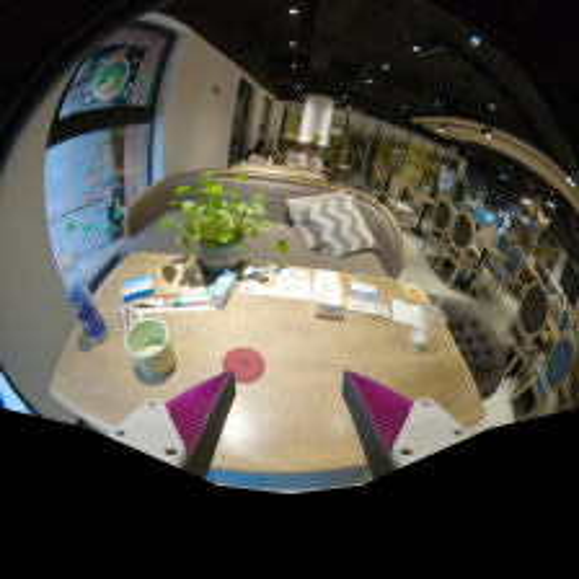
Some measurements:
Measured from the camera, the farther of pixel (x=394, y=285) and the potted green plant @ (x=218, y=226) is pixel (x=394, y=285).
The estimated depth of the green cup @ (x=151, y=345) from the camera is 42.7 centimeters.
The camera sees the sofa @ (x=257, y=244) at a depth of 129.5 centimeters.
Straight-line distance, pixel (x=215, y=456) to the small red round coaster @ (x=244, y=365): 20.7 centimeters.
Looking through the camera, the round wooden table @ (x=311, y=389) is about 43.3 centimeters away.
